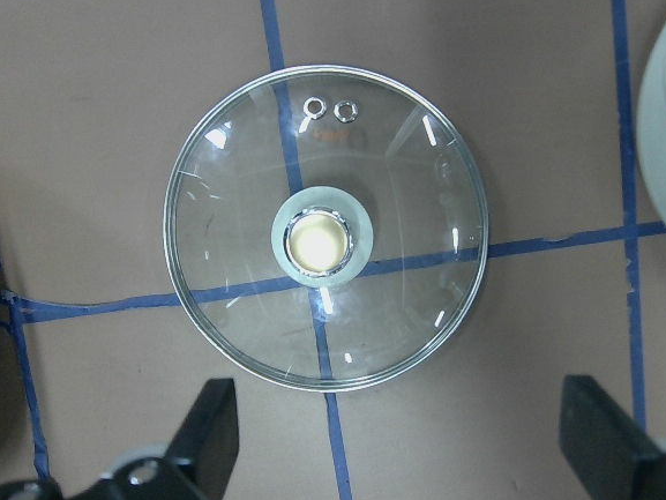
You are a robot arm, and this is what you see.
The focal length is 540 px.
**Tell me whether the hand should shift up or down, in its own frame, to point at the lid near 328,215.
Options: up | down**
up

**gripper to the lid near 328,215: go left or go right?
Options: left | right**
left

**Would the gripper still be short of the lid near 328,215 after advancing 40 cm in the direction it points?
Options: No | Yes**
No

